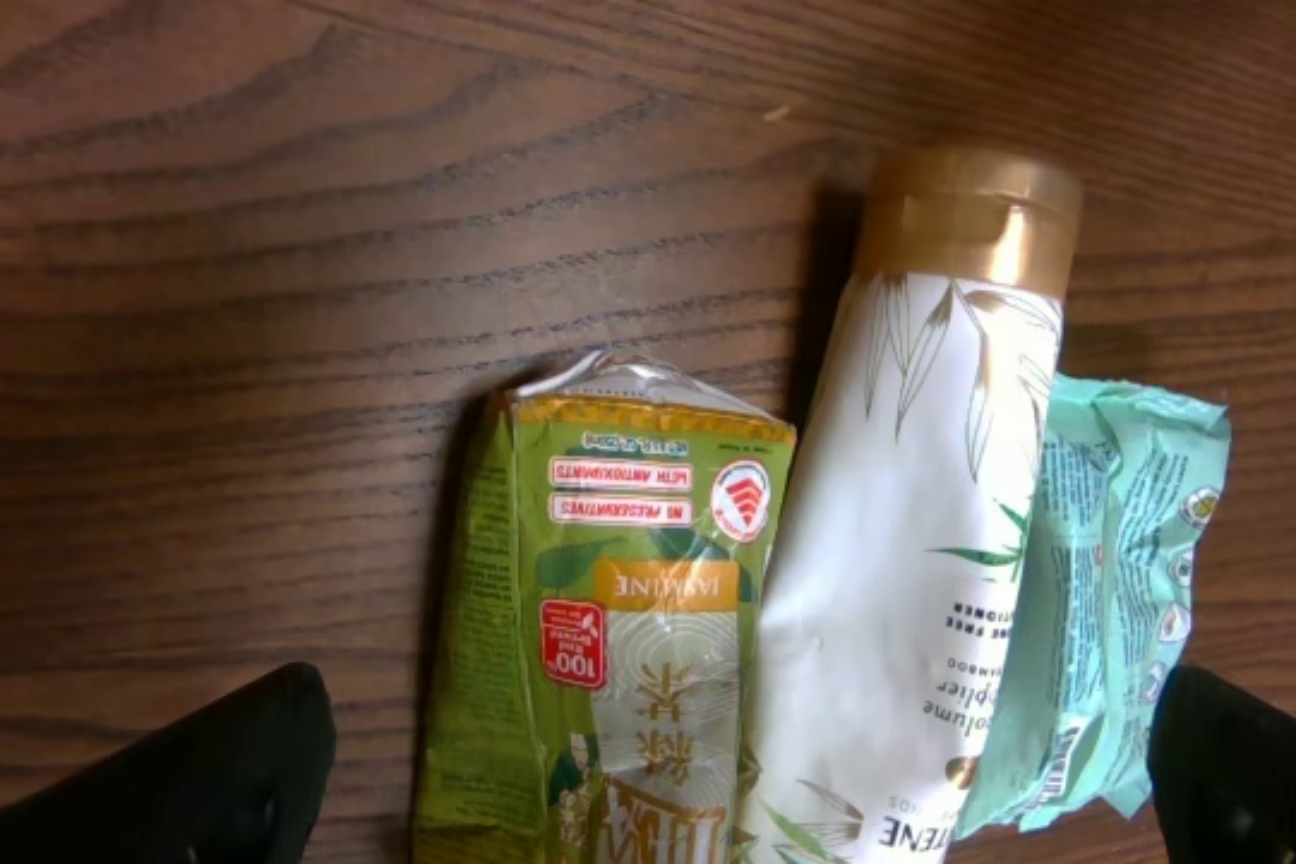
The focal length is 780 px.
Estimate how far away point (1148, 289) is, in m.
0.249
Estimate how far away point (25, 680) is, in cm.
13.4
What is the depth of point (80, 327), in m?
0.136
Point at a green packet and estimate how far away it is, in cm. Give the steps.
Position in the image: (1138, 440)
Edges: (1055, 817), (1148, 388)
Size in pixels = sqrt((1148 - 1055)^2 + (817 - 388)^2) = 439 px
Real size ≈ 11.7 cm
Distance = focal length * real size / size in pixels = 780 * 11.7 / 439 = 20.8 cm
